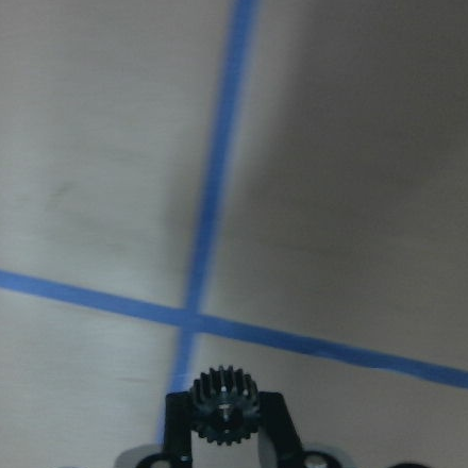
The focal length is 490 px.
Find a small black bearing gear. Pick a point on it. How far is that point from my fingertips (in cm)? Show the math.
Where the fingertips would meet: at (224, 423), depth ~ 16.0 cm
Small black bearing gear: at (227, 417), depth ~ 14.7 cm
Ahead = object depth - fingertip depth = 14.7 - 16.0 = -1.3 cm
Right of the fingertips ~ 0.0 cm
Down from the fingertips ~ -0.7 cm
Total distance = sqrt(ahead**2 + right**2 + down**2) = sqrt((-1.3)**2 + 0.0**2 + (-0.7)**2) = 1.5 cm
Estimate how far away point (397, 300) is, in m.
0.241
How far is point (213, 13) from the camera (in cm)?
20.6
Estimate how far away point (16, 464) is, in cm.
28.3
